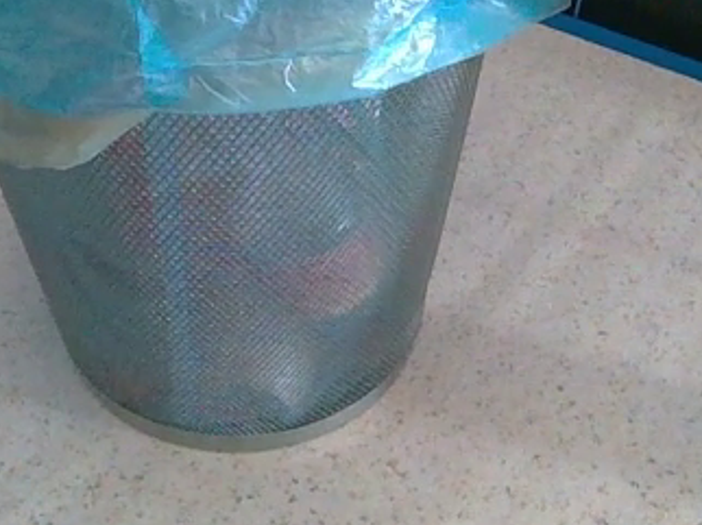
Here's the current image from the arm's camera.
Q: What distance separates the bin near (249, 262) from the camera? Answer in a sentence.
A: Looking through the camera, the bin near (249, 262) is about 33.1cm away.
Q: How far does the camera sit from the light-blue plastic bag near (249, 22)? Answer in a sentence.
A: The light-blue plastic bag near (249, 22) lies at roughly 22.9cm from the camera.
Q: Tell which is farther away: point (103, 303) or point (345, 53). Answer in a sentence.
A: Of point (103, 303) and point (345, 53), the camera is farther from point (103, 303).
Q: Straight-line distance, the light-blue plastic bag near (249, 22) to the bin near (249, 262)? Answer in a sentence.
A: Between the light-blue plastic bag near (249, 22) and the bin near (249, 262), the distance is 12.2cm.
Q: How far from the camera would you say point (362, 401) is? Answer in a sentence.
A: The z-distance from the camera to point (362, 401) is 45.5cm.
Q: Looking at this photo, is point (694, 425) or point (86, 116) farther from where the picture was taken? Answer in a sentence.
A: Of the pair point (694, 425) and point (86, 116), the one farther out is point (694, 425).
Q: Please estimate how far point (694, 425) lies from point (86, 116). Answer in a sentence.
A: Going straight from point (694, 425) to point (86, 116) covers 36.6cm.
